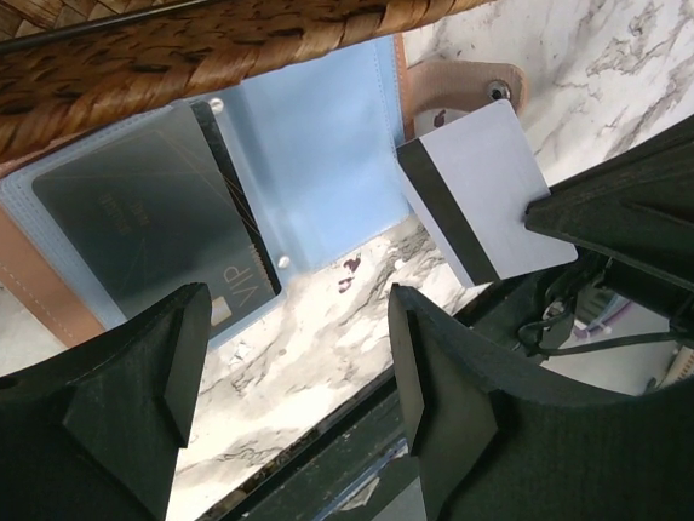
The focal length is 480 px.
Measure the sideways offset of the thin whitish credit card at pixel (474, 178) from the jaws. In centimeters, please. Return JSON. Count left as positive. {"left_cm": -7.1}
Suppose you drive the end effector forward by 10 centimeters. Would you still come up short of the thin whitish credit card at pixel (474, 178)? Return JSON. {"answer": false}
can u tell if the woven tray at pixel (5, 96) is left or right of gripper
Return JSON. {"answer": "left"}
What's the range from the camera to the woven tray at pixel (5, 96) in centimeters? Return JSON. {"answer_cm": 7.4}
